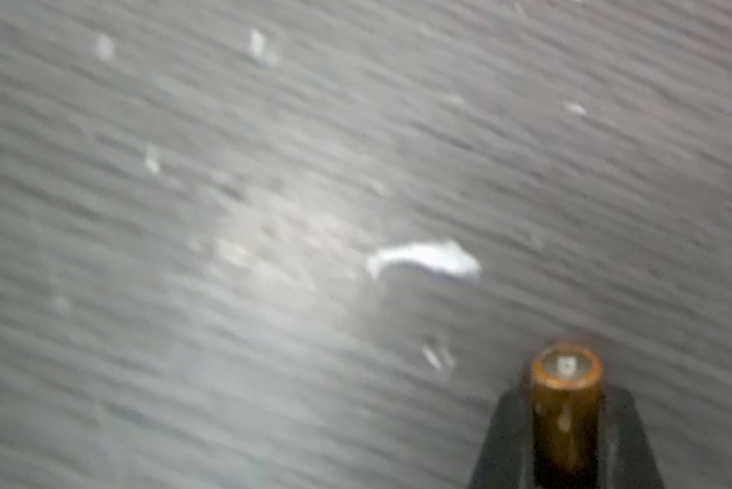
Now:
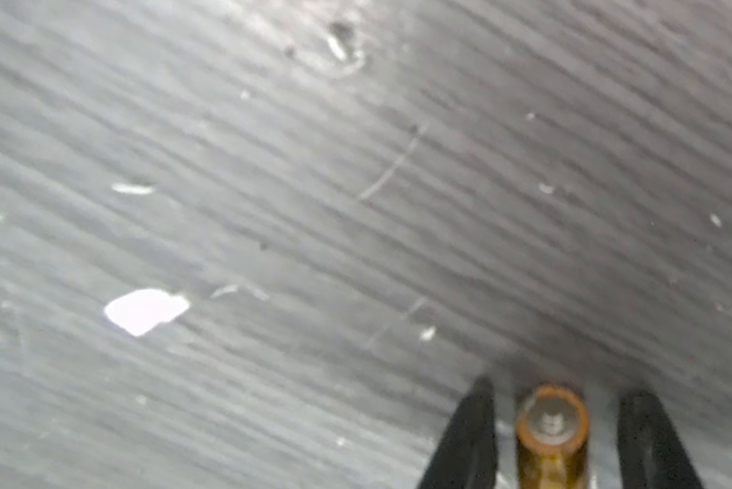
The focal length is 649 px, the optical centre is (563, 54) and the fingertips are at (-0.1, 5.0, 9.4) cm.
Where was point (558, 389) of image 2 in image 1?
out of view
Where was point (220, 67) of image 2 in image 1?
[343, 393]
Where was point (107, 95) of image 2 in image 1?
[253, 434]
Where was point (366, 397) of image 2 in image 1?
out of view
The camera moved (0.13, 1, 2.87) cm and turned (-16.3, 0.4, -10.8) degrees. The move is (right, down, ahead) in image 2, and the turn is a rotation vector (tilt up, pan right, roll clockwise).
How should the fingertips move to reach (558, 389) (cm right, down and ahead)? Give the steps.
Same point in image 1: out of view, so can't triangulate
Depth by eye ≈ 9.3 cm
Right of the camera ≈ -0.1 cm
Down from the camera ≈ 4.5 cm
From the fingertips = (right, down, depth) - fingertips = (-0.1, 4.5, 9.3) - (-0.1, 5.0, 9.4) = (0.0, -0.5, -0.1) cm
Would the fingertips close on that exact spot? yes
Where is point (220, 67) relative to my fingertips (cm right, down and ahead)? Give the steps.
Same point in image 1: (343, 393)
Lens distortion: small
Corrected for the turn = (343, 393) rotated by (16.3, -0.4, 10.8) degrees = (320, 143)
Shift in x = 320 - 220 = 100 px
Pixels from centre = 320 - 563 = -243 px
Depth = (focal length × move right - pixels from centre × move ahead) / shift = (649 × 0.13 - (-243) × 2.87) / 100 = (84.37 - (-697.41)) / 100 = 781.78 / 100 = 7.8 cm
Right of the camera = (x - centre x) × depth / focal length = (220 - 563) × 7.8 / 649 = -4.1 cm
Down from the camera = (y - centre y) × depth / focal length = (67 - 54) × 7.8 / 649 = 0.2 cm
From the fingertips = (right, down, depth) - fingertips = (-4.1, 0.2, 7.8) - (-0.1, 5.0, 9.4) = (-4.0, -4.8, -1.6) cm
Would the fingertips close on that exact spot? no
